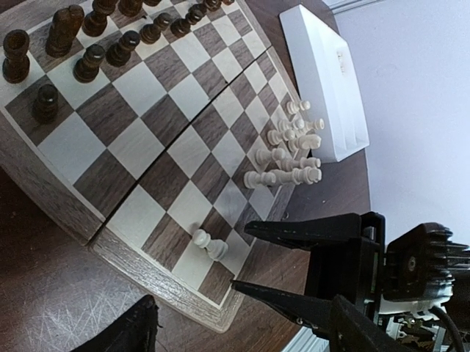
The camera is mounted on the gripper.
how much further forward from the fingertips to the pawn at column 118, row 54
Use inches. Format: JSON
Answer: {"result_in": 3.3}
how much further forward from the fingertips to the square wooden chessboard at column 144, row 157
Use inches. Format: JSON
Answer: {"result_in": 3.1}
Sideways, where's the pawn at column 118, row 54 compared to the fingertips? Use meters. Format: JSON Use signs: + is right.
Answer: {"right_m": -0.078}
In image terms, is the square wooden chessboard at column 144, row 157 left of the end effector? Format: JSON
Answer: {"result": true}
